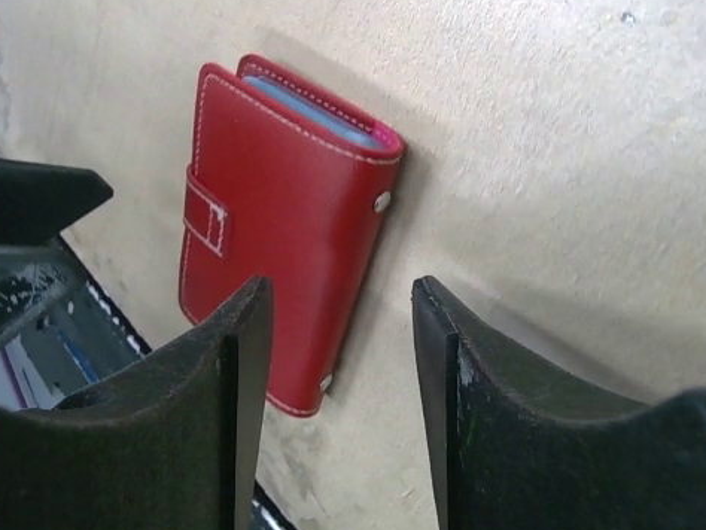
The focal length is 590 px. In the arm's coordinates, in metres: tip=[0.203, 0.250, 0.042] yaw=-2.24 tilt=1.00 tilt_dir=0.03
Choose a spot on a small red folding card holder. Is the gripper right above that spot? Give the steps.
Small red folding card holder: at (292, 171)
Going straight down, the gripper lands at: (423, 263)
Error right in the picture: about -0.029 m
Error up in the picture: about 0.027 m
Picture right, in the arm's axes = (cos(yaw), sin(yaw)) = (cos(-2.24), sin(-2.24)) = (-0.620, -0.784)
Picture up, in the arm's axes = (-sin(yaw), cos(yaw)) = (0.784, -0.620)
Move = error right * picture right + error up * picture up = -0.029 * (-0.620, -0.784) + 0.027 * (0.784, -0.620) = (0.039, 0.006) m
New position = tip + move = (0.203, 0.250) + (0.039, 0.006) = (0.242, 0.256) m
Distance to move = sqrt(0.039^2 + 0.006^2) = 0.039 m
Lined up (within 0.02 m)? 0.039 >= 0.02, so no
